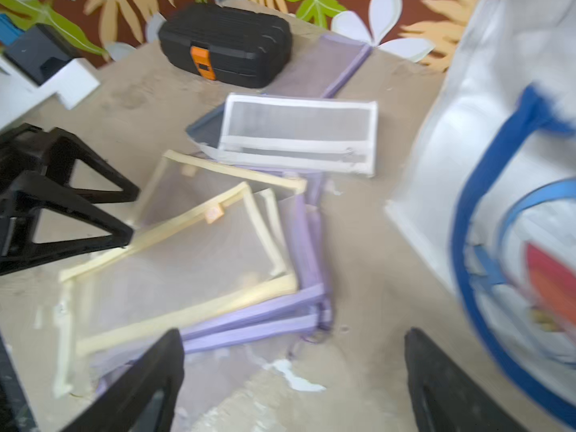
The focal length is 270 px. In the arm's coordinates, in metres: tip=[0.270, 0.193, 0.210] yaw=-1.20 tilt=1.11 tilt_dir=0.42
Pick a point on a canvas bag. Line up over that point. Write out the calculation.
Canvas bag: at (534, 206)
Where the gripper would land: (311, 385)
Error right in the image: about 0.158 m
Error up in the image: about 0.087 m
Image right, in the arm's axes = (cos(yaw), sin(yaw)) = (cos(-1.20), sin(-1.20)) = (0.362, -0.932)
Image up, in the arm's axes = (-sin(yaw), cos(yaw)) = (0.932, 0.362)
Move = error right * image right + error up * image up = 0.158 * (0.362, -0.932) + 0.087 * (0.932, 0.362) = (0.138, -0.116) m
Goal = tip + move = (0.270, 0.193) + (0.138, -0.116) = (0.408, 0.077) m
Distance to move = sqrt(0.138^2 + (-0.116)^2) = 0.180 m
Lined up already (within 0.02 m)? 0.180 >= 0.02, so no
